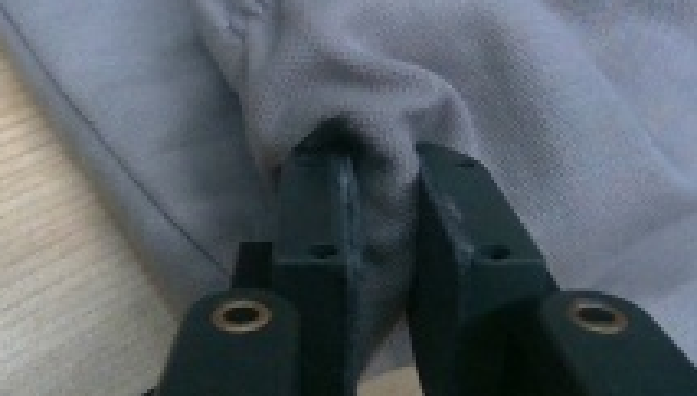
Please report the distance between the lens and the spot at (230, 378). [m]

0.061 m, roughly.

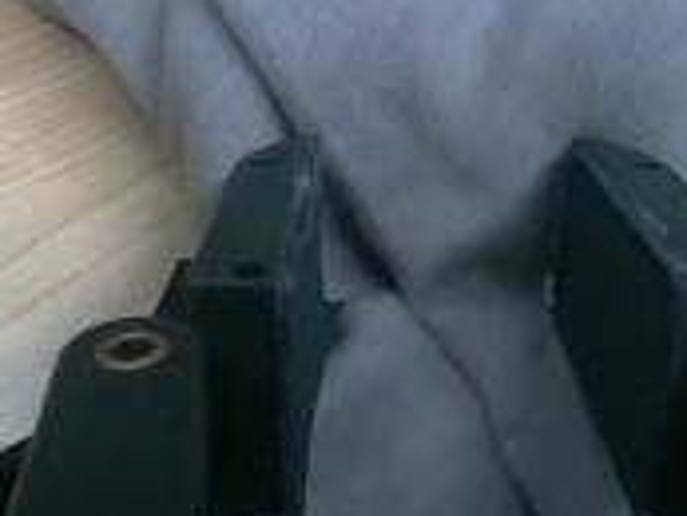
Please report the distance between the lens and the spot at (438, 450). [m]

0.094 m, roughly.

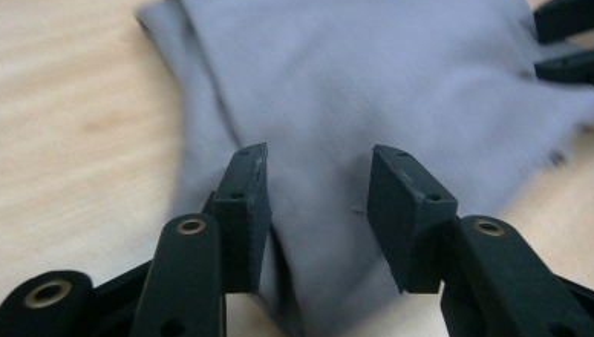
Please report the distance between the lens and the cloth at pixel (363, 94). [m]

0.150 m, roughly.

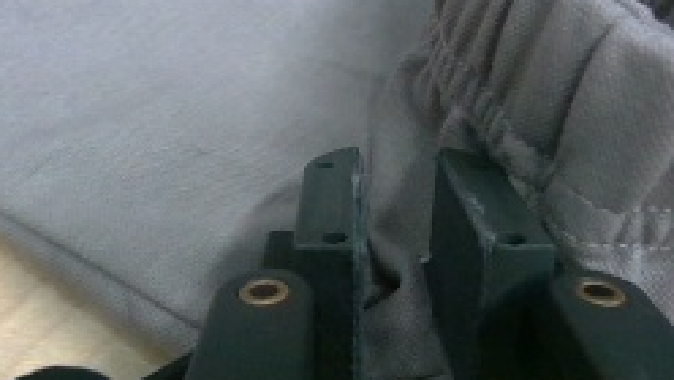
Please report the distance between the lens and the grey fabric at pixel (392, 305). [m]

0.096 m, roughly.

